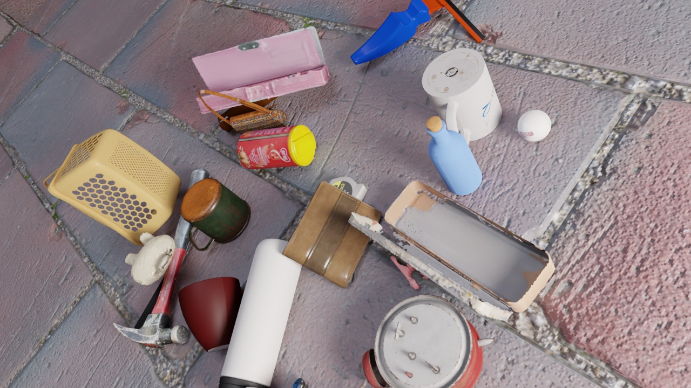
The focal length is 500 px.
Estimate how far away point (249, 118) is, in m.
0.809
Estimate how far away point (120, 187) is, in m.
0.816
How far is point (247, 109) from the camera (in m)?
0.936
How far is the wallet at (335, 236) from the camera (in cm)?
67.8
